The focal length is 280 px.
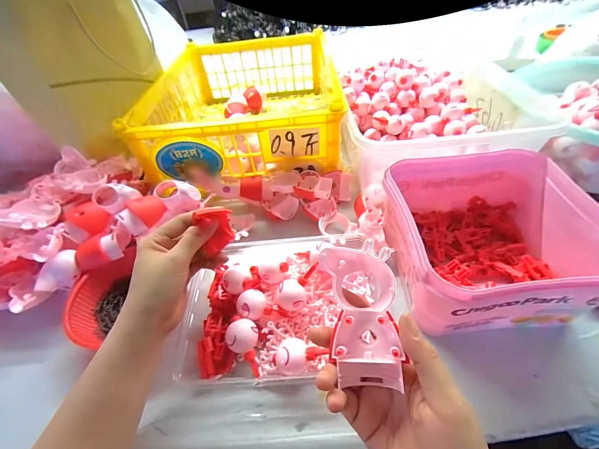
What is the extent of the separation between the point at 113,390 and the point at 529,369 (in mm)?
386

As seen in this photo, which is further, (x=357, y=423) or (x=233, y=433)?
(x=233, y=433)

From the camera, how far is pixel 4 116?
583 mm

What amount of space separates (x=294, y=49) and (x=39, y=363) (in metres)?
0.789

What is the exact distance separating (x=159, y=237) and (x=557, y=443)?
108.9cm

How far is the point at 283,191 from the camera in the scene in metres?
0.453

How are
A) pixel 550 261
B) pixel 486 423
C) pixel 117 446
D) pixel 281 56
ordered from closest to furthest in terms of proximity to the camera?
1. pixel 117 446
2. pixel 486 423
3. pixel 550 261
4. pixel 281 56

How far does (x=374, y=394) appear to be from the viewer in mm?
206

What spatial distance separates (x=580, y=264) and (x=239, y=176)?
45.8 centimetres

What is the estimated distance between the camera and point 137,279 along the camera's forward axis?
253 millimetres

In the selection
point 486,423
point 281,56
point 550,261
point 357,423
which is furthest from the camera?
point 281,56

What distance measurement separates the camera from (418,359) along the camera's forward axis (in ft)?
0.596

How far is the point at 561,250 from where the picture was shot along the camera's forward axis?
0.316 m

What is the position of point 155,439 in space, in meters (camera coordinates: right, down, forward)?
(-0.139, 0.208, 0.271)

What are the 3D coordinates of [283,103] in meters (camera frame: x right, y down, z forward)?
(-0.043, -0.321, 0.747)

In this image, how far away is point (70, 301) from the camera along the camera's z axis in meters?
0.330

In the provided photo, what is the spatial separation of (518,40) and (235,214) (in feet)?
2.820

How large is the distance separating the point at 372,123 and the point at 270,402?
49.9 centimetres

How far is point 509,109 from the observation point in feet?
1.440

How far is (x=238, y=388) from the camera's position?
0.951 feet

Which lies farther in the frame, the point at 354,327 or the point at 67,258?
the point at 67,258

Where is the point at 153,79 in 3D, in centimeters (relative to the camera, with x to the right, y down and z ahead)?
(-28.3, -28.2, 54.6)
